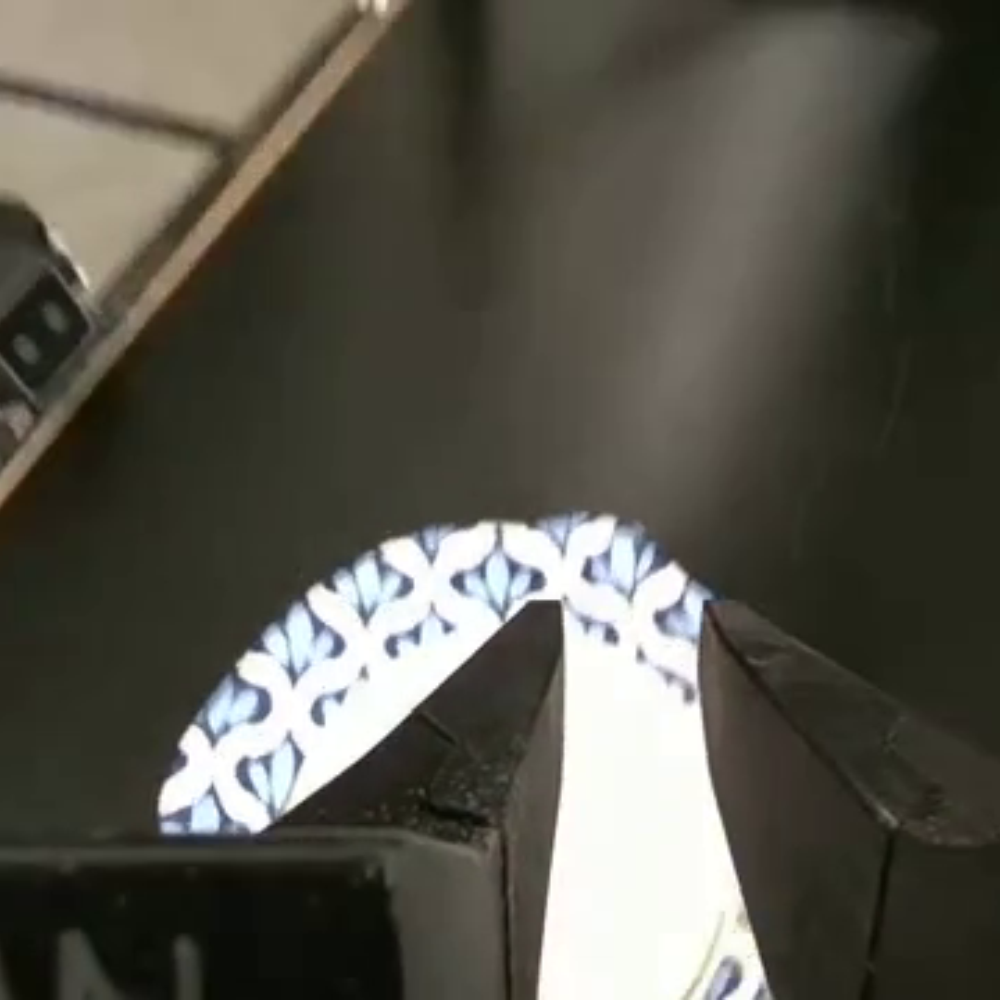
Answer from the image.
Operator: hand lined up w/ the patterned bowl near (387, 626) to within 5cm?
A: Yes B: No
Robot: B
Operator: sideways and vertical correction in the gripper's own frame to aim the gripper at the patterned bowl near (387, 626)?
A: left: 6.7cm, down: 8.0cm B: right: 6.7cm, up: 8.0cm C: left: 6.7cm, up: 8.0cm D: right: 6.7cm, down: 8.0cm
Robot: A
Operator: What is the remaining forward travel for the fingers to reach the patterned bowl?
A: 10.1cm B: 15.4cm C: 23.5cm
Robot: B
